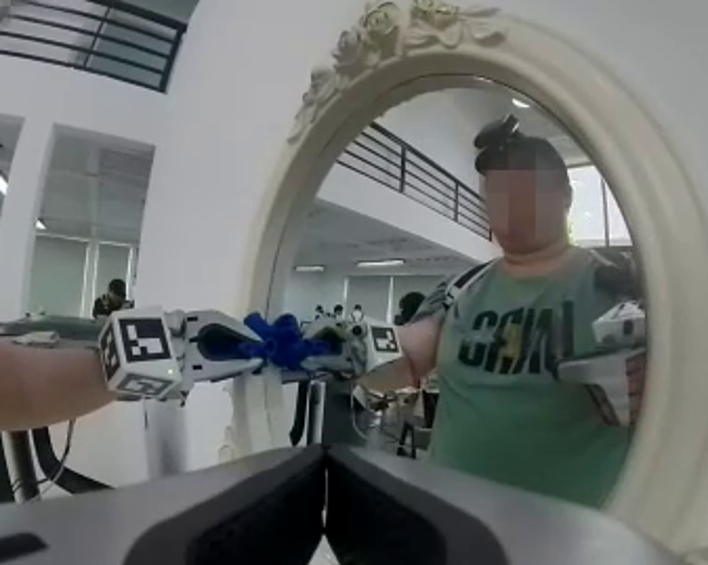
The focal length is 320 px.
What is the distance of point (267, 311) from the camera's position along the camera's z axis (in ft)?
1.612

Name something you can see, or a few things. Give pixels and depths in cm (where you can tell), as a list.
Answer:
- mirror (509, 320)
- cloth (272, 343): 42.5 cm

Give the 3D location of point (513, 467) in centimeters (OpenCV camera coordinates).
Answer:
(29.0, 32.7, 49.2)

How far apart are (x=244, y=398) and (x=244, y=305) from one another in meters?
0.150

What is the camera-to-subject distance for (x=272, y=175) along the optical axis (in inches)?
17.64

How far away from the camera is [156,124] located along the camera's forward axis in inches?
80.94

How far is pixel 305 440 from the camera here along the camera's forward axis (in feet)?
3.341

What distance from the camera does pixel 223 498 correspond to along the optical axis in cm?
6.3

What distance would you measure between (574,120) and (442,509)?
233 millimetres

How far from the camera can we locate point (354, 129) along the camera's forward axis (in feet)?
1.302

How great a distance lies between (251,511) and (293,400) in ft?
3.329

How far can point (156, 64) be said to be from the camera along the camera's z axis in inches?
84.25

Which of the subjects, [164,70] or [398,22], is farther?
[164,70]

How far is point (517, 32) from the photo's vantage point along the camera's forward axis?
0.197 meters

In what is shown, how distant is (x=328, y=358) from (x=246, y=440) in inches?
7.60

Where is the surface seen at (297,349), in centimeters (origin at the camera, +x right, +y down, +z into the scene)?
(-8.1, 9.8, 44.7)

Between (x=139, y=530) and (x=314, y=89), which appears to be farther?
(x=314, y=89)

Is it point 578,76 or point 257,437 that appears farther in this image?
point 257,437
